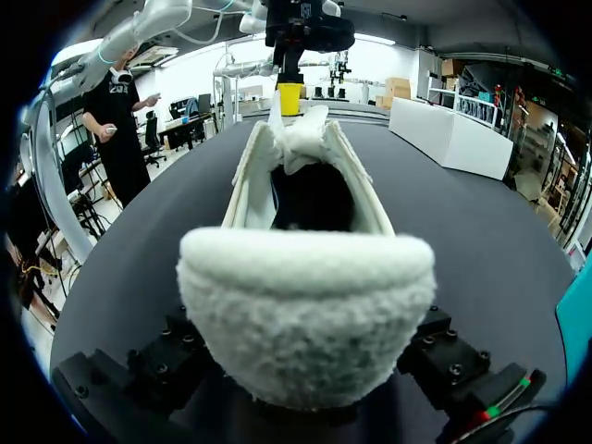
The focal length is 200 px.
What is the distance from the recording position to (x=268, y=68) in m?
1.19

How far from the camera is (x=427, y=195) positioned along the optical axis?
0.874 ft

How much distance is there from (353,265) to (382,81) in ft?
14.83

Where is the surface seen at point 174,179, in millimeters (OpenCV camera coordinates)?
(-274, -96, 315)

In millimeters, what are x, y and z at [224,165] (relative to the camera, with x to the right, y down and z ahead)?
(-172, -126, 350)

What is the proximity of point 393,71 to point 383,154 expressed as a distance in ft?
14.56

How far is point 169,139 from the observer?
126.19 inches

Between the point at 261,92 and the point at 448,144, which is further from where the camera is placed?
the point at 261,92

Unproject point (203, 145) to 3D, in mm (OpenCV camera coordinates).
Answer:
(-327, -253, 498)

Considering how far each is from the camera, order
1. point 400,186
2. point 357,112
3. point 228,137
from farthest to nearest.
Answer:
point 357,112, point 228,137, point 400,186

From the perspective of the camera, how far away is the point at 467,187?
0.31 meters

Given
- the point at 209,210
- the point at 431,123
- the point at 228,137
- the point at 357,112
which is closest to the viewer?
the point at 209,210

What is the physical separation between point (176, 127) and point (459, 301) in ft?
6.75

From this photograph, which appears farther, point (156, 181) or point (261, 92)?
point (261, 92)

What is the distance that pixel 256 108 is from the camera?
351.9 cm

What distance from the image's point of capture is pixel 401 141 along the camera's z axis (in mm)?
522

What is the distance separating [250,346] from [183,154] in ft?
14.16

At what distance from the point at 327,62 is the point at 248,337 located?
97.41 inches

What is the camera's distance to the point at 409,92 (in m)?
1.60

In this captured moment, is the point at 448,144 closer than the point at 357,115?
Yes

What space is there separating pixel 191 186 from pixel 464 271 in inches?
16.03

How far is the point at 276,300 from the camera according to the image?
42 millimetres

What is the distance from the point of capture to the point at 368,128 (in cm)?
65.5
